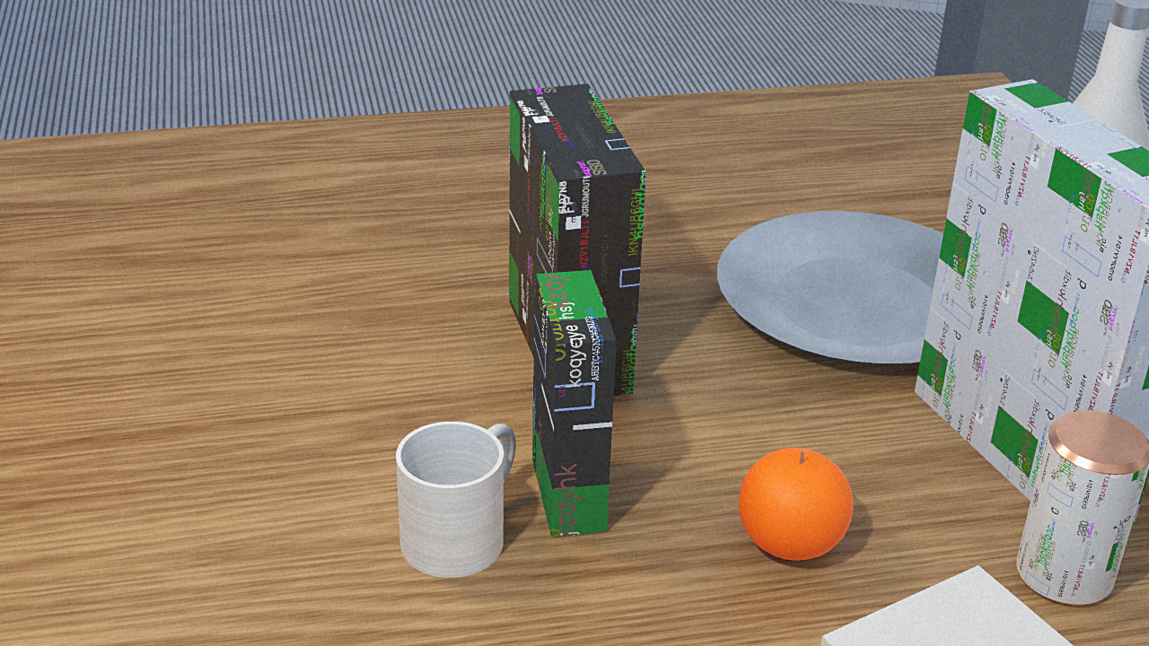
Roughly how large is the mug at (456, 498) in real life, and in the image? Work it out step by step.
Real size ≈ 10.6 cm
Endpoints: (456, 422), (456, 576)
Size in the image = 576 − 422 = 154 px
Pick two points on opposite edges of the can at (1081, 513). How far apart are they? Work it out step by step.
Real size ≈ 13.2 cm
Endpoints: (1060, 602), (1107, 413)
Size in the image = √((1107 − 1060)² + (602 − 413)²) = 195 px
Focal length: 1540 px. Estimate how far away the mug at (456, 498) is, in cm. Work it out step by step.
Distance = focal length × real size ÷ size in the image = 1540 × 10.6 ÷ 154 = 106.0 cm
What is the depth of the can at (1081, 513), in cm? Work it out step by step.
Distance = focal length × real size ÷ size in the image = 1540 × 13.2 ÷ 195 = 104.2 cm
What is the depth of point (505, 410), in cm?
121.5
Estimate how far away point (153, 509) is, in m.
1.10
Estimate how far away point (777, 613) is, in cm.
103.4
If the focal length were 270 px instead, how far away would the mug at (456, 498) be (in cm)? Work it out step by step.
Distance = focal length × real size ÷ size in the image = 270 × 10.6 ÷ 154 = 18.6 cm
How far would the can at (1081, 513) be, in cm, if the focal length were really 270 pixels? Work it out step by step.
Distance = focal length × real size ÷ size in the image = 270 × 13.2 ÷ 195 = 18.3 cm
